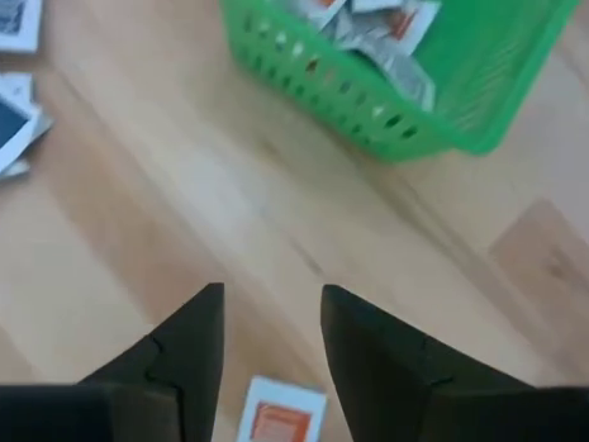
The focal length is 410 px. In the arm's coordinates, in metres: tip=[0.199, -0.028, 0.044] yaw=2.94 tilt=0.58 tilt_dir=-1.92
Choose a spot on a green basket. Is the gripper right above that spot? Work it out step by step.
Green basket: pixel (489, 42)
Going straight down, the gripper lands at: (246, 303)
Error right in the image ≈ 0.104 m
Error up in the image ≈ 0.113 m
Image right, in the arm's axes = (cos(yaw), sin(yaw)) = (cos(2.94), sin(2.94)) = (-0.980, 0.200)
Image up, in the arm's axes = (-sin(yaw), cos(yaw)) = (-0.200, -0.980)
Move = error right × image right + error up × image up = 0.104 × (-0.980, 0.200) + 0.113 × (-0.200, -0.980) = (-0.125, -0.090) m
Target = tip + move = (0.199, -0.028) + (-0.125, -0.090) = (0.074, -0.118) m
Length of the move = √((-0.125)² + (-0.090)²) = 0.154 m
Lined up (within 0.02 m)? 0.154 ≥ 0.02, so no
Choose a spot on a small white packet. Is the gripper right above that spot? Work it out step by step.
Small white packet: pixel (283, 412)
Going straight down, the gripper lands at: (246, 303)
Error right in the image ≈ 0.014 m
Error up in the image ≈ -0.041 m
Image right, in the arm's axes = (cos(yaw), sin(yaw)) = (cos(2.94), sin(2.94)) = (-0.980, 0.200)
Image up, in the arm's axes = (-sin(yaw), cos(yaw)) = (-0.200, -0.980)
Move = error right × image right + error up × image up = 0.014 × (-0.980, 0.200) + (-0.041) × (-0.200, -0.980) = (-0.006, 0.043) m
Target = tip + move = (0.199, -0.028) + (-0.006, 0.043) = (0.193, 0.015) m
Length of the move = √((-0.006)² + 0.043²) = 0.043 m
Lined up (within 0.02 m)? 0.043 ≥ 0.02, so no
